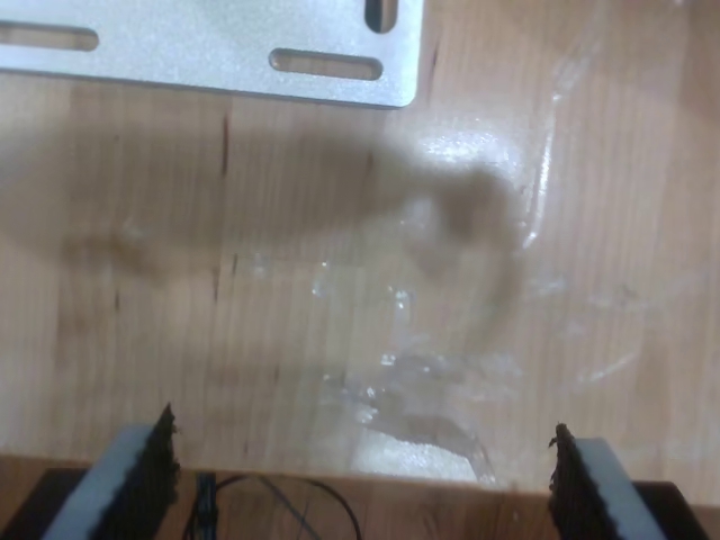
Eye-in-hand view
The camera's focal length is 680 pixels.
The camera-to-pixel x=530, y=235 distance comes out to 21.2 centimeters.
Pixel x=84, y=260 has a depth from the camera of 20.0 centimeters.
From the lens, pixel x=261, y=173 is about 20.1 centimeters away.
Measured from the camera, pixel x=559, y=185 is 21.1 centimeters away.
